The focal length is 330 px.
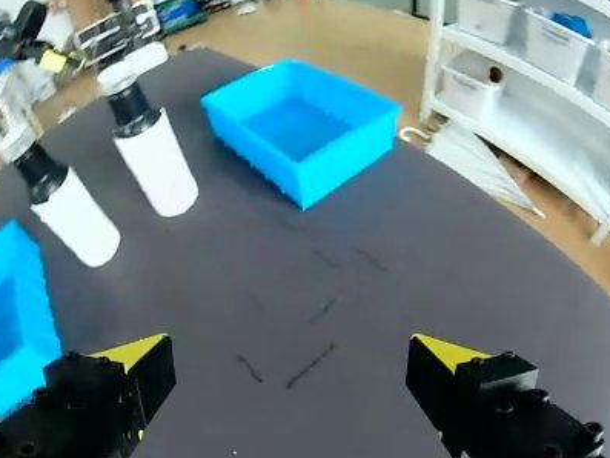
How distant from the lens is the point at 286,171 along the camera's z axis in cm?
35.0

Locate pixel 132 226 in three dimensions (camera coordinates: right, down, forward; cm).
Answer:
(-22.7, -0.3, 38.7)

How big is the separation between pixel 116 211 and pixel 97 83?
3.18 meters

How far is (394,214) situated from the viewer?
362 mm

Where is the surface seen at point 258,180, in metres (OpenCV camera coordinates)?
(-0.060, -0.063, 0.416)

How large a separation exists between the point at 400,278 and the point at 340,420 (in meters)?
0.15

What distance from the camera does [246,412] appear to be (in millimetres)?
252

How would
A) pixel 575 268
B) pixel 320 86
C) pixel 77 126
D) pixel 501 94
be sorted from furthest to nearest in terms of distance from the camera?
pixel 501 94 > pixel 77 126 > pixel 320 86 > pixel 575 268

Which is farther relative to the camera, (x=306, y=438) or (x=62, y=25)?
(x=62, y=25)

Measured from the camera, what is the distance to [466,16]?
106.1cm

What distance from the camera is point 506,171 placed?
1258 mm

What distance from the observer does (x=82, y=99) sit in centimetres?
241.3

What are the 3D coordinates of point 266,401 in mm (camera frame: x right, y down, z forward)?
(-34, 153, 257)

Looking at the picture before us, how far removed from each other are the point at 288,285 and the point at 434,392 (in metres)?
0.25

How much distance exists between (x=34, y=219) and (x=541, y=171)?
5.636 feet

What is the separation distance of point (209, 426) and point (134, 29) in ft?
8.90

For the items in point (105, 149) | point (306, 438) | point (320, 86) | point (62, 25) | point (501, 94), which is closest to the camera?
point (306, 438)

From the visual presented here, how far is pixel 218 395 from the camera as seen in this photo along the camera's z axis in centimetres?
26.2

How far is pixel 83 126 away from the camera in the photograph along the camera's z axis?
1.907 ft

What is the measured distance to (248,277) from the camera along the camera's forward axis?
33.4 centimetres

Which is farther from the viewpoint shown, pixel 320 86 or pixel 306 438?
pixel 320 86

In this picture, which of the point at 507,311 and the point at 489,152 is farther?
the point at 489,152

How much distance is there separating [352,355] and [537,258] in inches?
9.58
